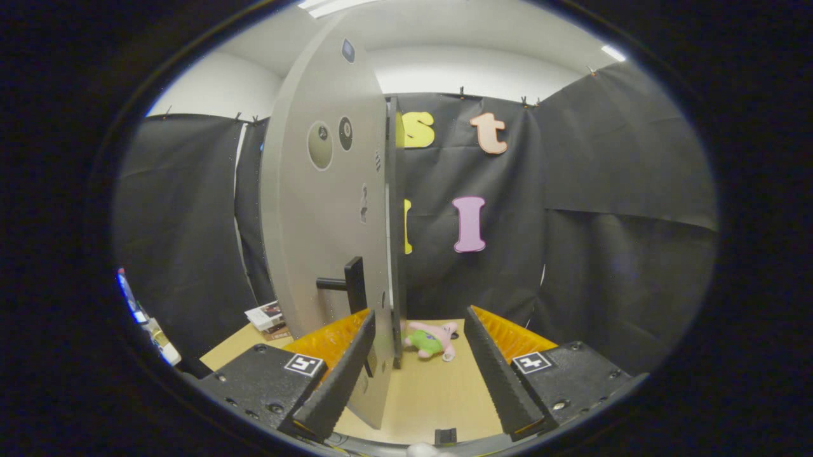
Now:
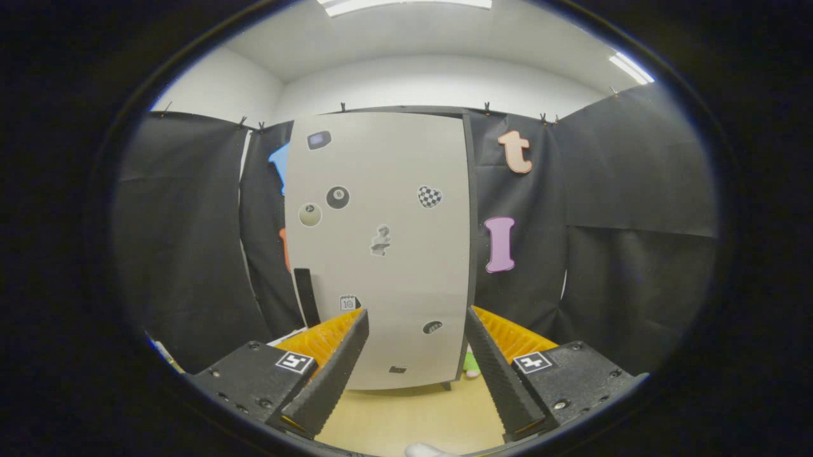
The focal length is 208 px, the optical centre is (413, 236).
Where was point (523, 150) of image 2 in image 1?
[497, 132]
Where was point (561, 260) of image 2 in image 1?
[539, 245]
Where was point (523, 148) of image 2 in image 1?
[498, 130]
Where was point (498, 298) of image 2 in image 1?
[467, 280]
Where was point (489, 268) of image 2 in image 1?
[457, 247]
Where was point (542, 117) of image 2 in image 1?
[523, 100]
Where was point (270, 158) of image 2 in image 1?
[261, 147]
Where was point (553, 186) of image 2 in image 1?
[531, 168]
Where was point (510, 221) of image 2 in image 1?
[481, 200]
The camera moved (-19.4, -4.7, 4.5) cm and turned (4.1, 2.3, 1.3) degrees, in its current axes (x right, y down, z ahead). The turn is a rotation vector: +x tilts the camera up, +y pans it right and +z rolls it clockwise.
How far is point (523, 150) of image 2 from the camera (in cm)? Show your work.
Match in image 1: (497, 132)
Lens distortion: too large to triangulate
Estimated depth ≈ 91.8 cm
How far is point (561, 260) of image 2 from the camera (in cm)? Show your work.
Match in image 1: (539, 245)
Lens distortion: too large to triangulate
Estimated depth ≈ 96.8 cm
